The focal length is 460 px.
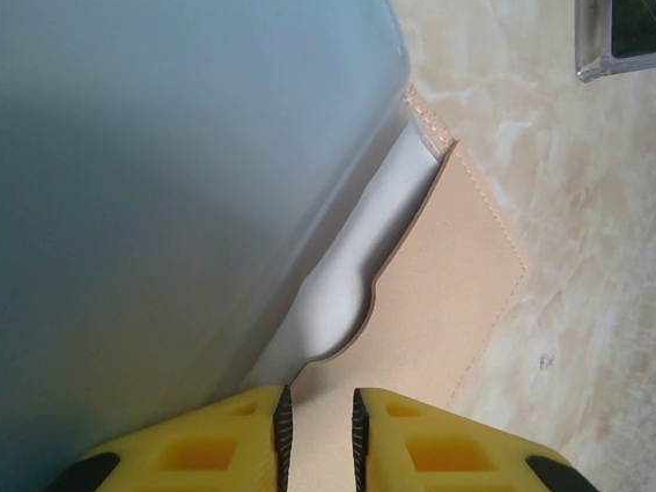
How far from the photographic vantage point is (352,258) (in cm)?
10.5

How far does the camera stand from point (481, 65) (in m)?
0.126

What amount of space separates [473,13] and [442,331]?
88 mm

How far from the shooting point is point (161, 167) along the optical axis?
0.238ft

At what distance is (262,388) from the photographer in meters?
0.087

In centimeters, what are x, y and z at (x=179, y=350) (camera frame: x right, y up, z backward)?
(-2.6, -1.9, -8.0)

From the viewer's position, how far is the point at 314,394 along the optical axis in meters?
0.105

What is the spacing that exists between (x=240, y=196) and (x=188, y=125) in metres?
0.016

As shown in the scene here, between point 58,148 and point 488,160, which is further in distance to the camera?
point 488,160

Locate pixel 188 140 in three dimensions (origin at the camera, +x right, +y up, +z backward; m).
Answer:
(-0.023, 0.017, -0.075)

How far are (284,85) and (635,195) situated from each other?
22.5cm

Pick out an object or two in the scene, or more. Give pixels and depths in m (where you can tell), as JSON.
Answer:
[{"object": "pale blue-grey card", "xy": [129, 169], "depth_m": 0.069}, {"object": "clear box", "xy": [632, 19]}, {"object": "card holder", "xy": [452, 273], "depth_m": 0.134}]

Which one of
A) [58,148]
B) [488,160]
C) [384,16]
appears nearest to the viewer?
[58,148]

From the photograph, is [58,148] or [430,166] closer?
[58,148]

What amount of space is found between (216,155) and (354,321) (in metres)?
0.052

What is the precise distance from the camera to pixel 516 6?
0.133 metres

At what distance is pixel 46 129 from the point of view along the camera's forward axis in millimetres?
61

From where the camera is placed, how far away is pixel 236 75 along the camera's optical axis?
7.8 cm
